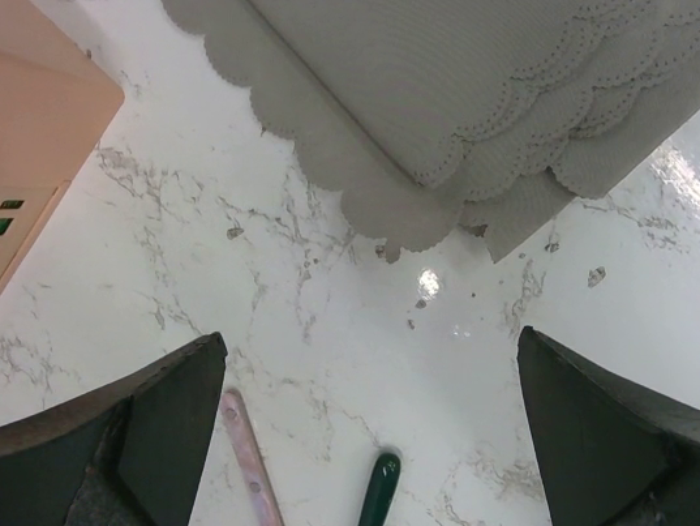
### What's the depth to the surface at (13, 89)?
~237 millimeters

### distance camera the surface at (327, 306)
~278 millimeters

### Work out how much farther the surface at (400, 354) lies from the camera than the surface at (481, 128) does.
~36 millimeters

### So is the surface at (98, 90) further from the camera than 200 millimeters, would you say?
yep

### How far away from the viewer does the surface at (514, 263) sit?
~249 millimeters

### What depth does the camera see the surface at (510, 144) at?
~231 millimeters

